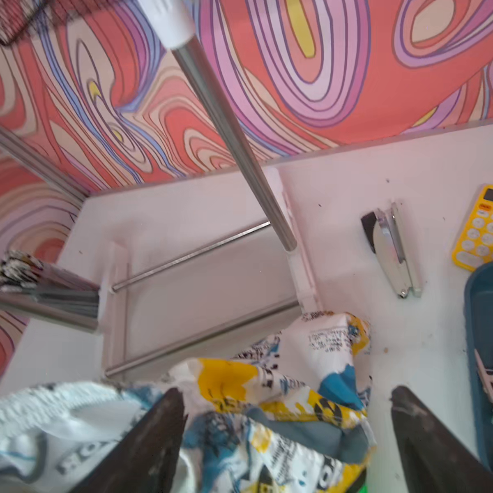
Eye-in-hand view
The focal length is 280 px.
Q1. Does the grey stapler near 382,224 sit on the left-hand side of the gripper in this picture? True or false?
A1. False.

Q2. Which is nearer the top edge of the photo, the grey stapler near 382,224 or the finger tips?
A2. The grey stapler near 382,224 is nearer the top of the photo than the finger tips.

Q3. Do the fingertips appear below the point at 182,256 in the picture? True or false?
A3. True.

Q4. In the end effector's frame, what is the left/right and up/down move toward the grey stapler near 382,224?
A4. Go 16.1 cm right and 9.2 cm down.

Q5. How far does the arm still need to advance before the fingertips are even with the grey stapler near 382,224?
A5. That'd be 37.4 cm.

